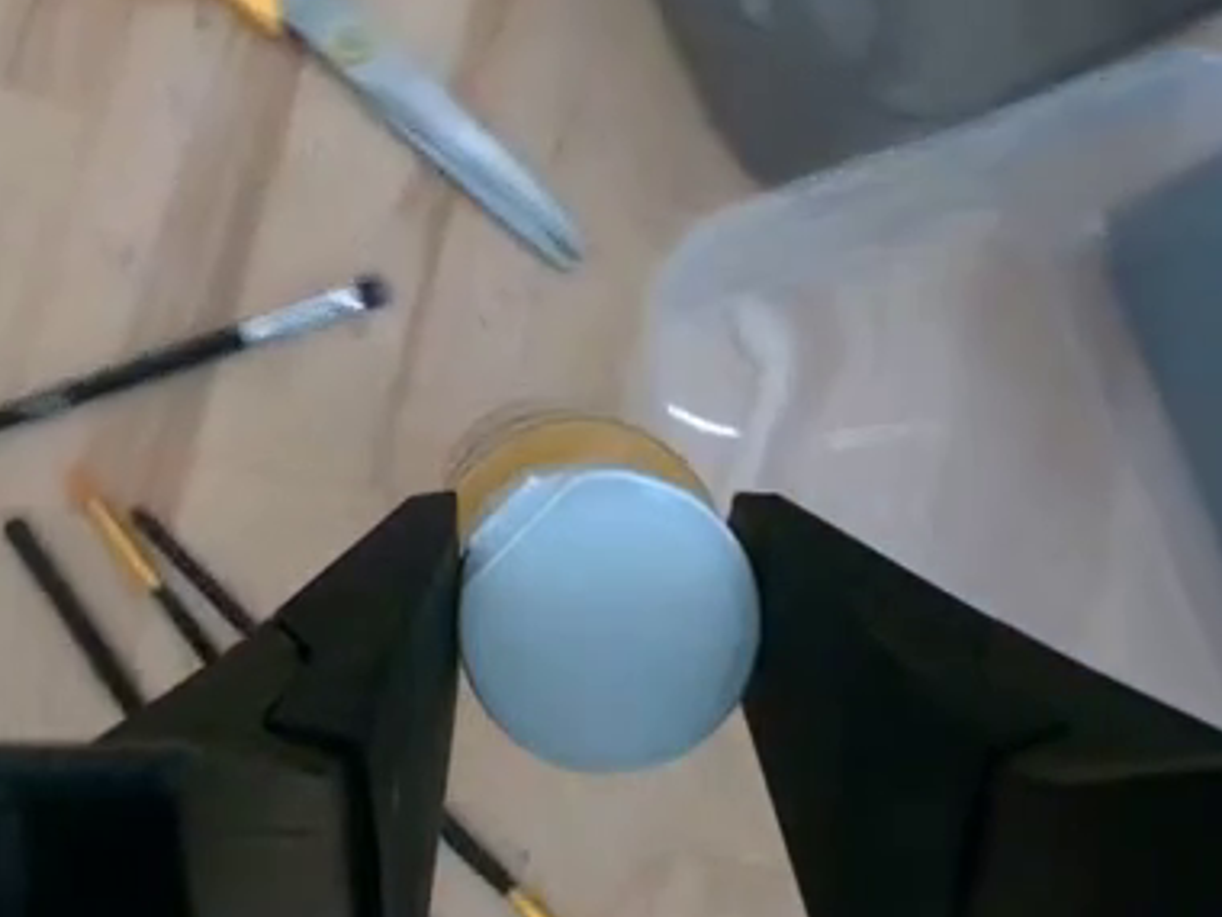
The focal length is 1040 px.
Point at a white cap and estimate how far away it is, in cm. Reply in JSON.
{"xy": [606, 577], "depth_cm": 9.0}
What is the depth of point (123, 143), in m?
0.268
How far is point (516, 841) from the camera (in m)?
0.255
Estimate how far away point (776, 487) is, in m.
0.267
